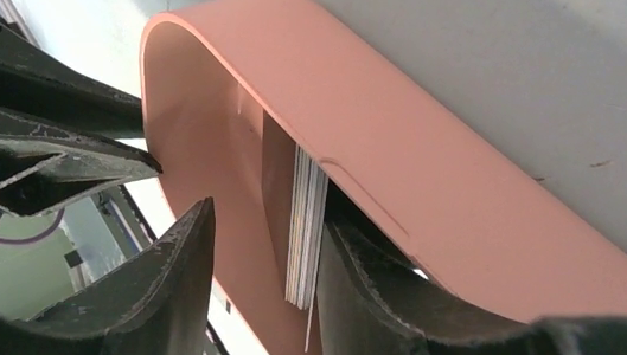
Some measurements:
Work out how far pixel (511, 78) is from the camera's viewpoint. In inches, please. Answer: Close to 4 in.
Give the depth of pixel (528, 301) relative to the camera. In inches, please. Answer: Roughly 4 in from the viewpoint.
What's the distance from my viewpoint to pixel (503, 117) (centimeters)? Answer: It's about 12 cm away.
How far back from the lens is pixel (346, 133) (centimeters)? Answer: 11 cm.
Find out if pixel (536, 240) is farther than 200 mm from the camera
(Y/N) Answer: N
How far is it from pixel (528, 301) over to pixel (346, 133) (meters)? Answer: The distance is about 0.05 m.
